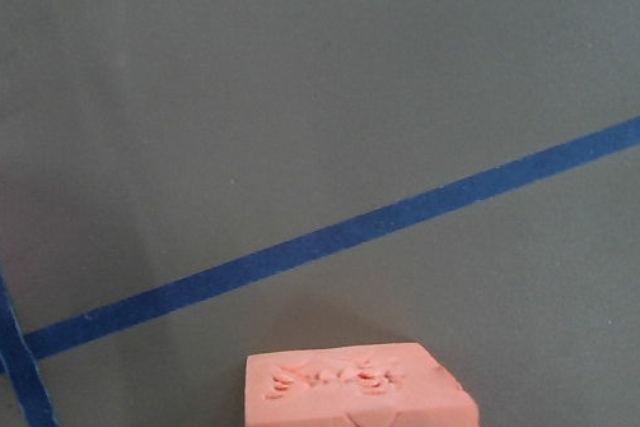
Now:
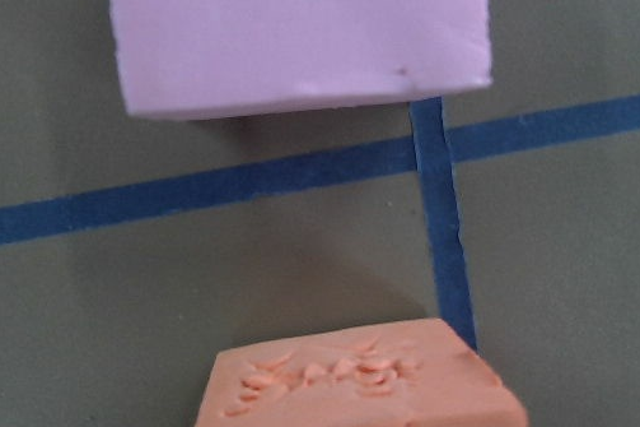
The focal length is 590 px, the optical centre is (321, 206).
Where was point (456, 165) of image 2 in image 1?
[37, 363]
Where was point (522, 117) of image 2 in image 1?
[85, 316]
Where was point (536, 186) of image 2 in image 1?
[110, 367]
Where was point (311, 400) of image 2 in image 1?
moved
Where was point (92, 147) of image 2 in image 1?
out of view
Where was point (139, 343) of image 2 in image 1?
out of view
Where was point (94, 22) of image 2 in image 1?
out of view
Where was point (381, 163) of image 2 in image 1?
out of view
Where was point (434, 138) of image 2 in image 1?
[13, 345]
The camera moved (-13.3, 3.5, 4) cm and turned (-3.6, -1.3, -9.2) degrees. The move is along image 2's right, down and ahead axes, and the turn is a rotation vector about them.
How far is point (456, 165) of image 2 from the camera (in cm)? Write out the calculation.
Same point in image 1: (37, 363)
Lens distortion: small
Corrected for the turn = (37, 363) rotated by (3.6, 1.3, 9.2) degrees = (39, 278)
Parallax in x = 39 − 456 = -417 px
Pixels from centre = 39 − 321 = -282 px
Depth = (focal length × move right − pixels from centre × move ahead) ÷ parallax = (590 × (-13.3) − (-282) × 4) ÷ (-417) = (-7847 − (-1128)) ÷ (-417) = -6719 ÷ (-417) = 16.1 cm
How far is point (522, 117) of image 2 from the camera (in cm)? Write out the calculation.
Same point in image 1: (85, 316)
Lens distortion: small
Corrected for the turn = (85, 316) rotated by (3.6, 1.3, 9.2) degrees = (91, 240)
Parallax in x = 91 − 522 = -431 px
Pixels from centre = 91 − 321 = -230 px
Depth = (focal length × move right − pixels from centre × move ahead) ÷ parallax = (590 × (-13.3) − (-230) × 4) ÷ (-431) = (-7847 − (-920)) ÷ (-431) = -6927 ÷ (-431) = 16.1 cm
